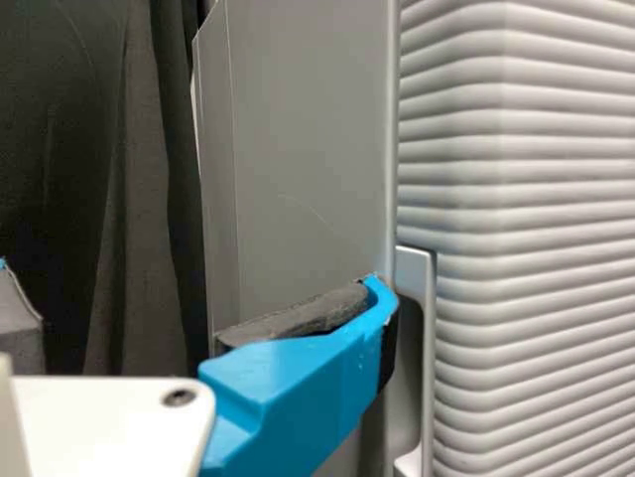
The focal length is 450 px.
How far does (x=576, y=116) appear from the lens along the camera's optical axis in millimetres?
133

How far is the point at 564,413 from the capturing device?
143 mm

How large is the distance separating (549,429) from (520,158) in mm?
86

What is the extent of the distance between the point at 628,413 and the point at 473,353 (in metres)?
0.070

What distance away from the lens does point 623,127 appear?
13.9 centimetres

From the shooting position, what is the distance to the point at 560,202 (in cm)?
13.3

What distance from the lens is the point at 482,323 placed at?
0.131m

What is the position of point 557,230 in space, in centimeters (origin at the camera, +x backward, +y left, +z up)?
(-13.3, -7.2, 0.2)

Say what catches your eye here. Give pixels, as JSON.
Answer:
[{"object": "ribbed door", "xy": [536, 219]}, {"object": "recessed handle", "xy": [426, 328]}]

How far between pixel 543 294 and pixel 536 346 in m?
0.016

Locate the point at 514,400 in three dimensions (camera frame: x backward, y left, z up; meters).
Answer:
(-0.136, -0.061, -0.050)

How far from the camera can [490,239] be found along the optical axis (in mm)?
128

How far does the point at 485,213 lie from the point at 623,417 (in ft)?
0.306

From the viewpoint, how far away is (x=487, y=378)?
13.3cm

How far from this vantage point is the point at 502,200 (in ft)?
0.415
